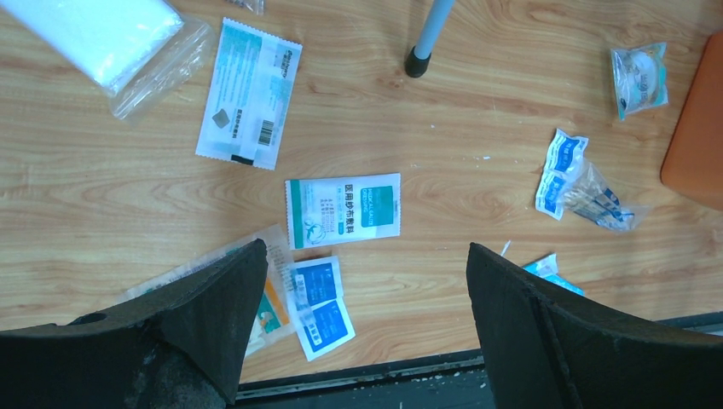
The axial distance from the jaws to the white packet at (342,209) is twelve centimetres.
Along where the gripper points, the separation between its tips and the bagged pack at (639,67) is thirty centimetres.
